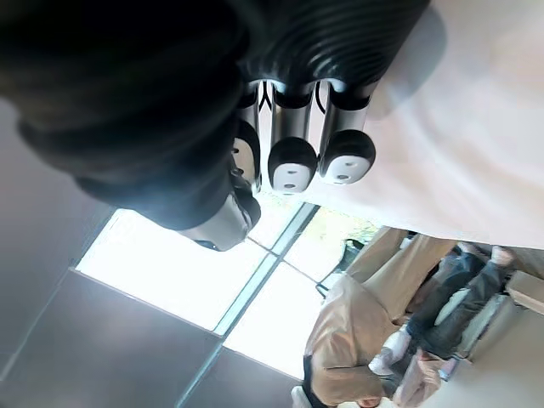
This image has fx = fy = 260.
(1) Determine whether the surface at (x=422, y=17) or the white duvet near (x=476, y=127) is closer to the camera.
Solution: surface at (x=422, y=17)
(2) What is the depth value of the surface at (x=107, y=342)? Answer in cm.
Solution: 163.5
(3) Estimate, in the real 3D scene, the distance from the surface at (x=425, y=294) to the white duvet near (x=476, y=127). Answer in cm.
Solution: 135.6
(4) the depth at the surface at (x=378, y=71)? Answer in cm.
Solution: 7.6
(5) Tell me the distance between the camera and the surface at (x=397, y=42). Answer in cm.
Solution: 6.6
